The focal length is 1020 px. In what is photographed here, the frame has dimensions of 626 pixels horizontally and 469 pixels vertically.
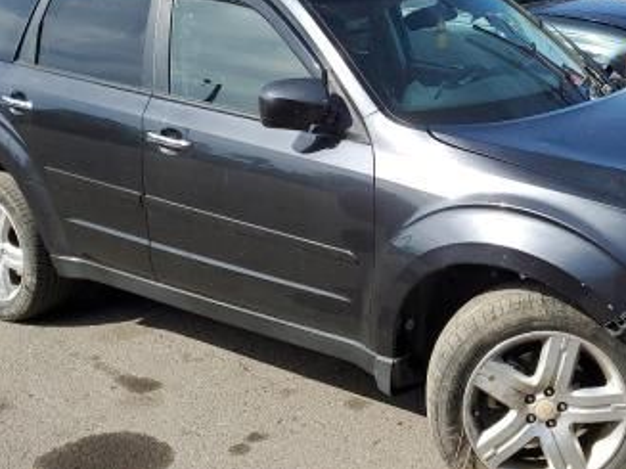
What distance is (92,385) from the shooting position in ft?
14.6

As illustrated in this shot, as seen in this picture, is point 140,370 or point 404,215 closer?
point 404,215

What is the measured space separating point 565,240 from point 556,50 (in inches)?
63.4

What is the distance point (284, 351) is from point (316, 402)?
0.54 meters

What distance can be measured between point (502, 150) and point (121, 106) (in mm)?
1746

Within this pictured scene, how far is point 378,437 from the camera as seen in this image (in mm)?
3866

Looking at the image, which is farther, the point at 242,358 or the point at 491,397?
the point at 242,358

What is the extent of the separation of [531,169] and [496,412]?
0.83m

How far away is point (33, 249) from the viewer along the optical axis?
492 cm

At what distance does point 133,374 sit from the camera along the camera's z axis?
14.9 ft

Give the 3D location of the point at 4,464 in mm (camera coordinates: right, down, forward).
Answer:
(-1101, 825, 3877)

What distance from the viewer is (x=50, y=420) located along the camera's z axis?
13.7ft

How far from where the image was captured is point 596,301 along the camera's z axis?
9.78 feet

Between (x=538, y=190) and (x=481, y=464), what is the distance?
920 millimetres

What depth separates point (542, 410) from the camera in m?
3.23

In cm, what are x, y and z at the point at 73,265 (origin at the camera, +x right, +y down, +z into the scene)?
(-106, 13, 475)

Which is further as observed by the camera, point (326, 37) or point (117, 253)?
point (117, 253)

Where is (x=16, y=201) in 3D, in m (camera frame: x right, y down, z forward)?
(-1.36, -0.15, 4.91)

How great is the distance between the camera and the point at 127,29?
441 cm

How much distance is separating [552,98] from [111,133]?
71.0 inches

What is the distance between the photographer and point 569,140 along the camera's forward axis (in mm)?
3393
